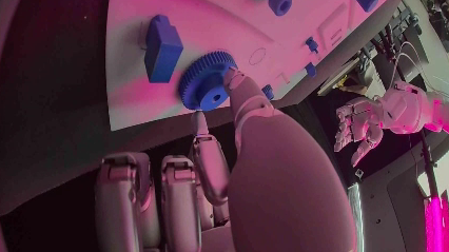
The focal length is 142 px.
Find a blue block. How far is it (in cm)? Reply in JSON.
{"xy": [161, 48], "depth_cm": 5.6}
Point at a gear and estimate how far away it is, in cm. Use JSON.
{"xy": [207, 81], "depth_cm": 11.8}
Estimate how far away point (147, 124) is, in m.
0.143
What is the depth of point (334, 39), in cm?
20.5
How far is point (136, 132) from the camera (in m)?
0.140
